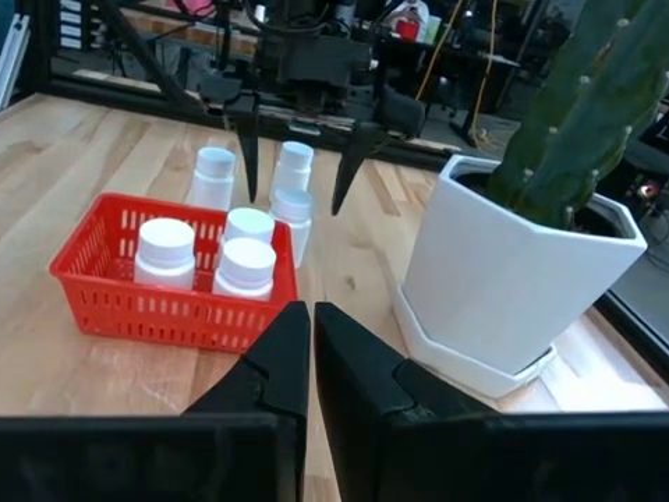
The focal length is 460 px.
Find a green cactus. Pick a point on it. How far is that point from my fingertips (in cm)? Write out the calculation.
Where the fingertips would meet: at (321, 327), depth ~ 10.9 cm
Green cactus: at (632, 46), depth ~ 24.4 cm
Forward = object depth - fingertip depth = 24.4 - 10.9 = 13.5 cm
Right of the fingertips ~ 18.2 cm
Down from the fingertips ~ -12.9 cm
Total distance = sqrt(forward**2 + right**2 + down**2) = sqrt(13.5**2 + 18.2**2 + (-12.9)**2) = 26.1 cm
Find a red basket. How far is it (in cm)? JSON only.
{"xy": [123, 308], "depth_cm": 29.3}
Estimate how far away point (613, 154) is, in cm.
27.1
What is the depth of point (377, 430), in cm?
6.4
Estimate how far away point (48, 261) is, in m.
0.364
